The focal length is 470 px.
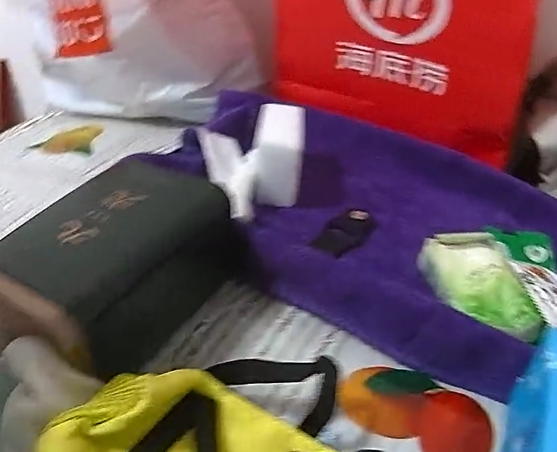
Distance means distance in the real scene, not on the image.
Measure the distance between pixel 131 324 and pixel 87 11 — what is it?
33.1 cm

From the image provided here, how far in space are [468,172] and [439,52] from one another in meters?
0.10

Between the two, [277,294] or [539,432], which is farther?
[277,294]

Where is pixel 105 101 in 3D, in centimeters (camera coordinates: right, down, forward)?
(-17.0, -13.8, 45.4)

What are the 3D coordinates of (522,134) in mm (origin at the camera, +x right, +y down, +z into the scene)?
(227, -98, 390)

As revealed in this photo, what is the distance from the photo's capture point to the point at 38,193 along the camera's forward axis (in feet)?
1.14

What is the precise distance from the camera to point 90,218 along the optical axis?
206mm

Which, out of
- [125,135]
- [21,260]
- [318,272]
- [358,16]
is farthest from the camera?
[125,135]

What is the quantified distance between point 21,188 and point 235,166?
0.611 feet

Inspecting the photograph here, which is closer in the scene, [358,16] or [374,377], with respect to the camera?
[374,377]

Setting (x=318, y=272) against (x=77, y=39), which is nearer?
(x=318, y=272)

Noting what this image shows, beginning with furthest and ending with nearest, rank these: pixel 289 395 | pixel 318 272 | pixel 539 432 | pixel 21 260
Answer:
pixel 318 272 → pixel 289 395 → pixel 21 260 → pixel 539 432

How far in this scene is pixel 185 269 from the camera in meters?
0.21

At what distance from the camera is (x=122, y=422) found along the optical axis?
13.6cm

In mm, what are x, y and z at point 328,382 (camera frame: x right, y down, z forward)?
(22, 64, 186)

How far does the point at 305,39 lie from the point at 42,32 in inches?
10.67

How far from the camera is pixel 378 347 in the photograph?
0.767 feet

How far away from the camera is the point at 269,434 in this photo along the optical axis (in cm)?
16.3

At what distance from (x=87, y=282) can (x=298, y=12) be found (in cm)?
33.4

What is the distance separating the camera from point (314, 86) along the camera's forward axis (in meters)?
0.43

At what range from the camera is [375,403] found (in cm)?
20.8

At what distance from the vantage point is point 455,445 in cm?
19.3

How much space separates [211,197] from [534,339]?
0.19 metres
